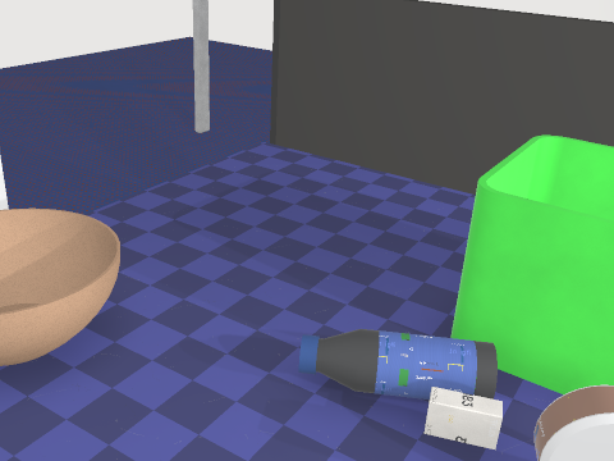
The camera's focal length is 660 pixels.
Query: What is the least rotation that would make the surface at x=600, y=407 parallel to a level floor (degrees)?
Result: 20
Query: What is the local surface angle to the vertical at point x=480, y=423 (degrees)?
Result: 0
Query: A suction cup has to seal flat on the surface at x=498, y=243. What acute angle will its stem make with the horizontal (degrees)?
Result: 0
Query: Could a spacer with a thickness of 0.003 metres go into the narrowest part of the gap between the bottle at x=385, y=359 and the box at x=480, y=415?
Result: Yes.
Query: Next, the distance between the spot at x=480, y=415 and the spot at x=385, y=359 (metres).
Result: 0.078
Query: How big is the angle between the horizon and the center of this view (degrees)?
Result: 25
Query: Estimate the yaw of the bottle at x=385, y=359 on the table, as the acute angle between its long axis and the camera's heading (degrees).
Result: 85
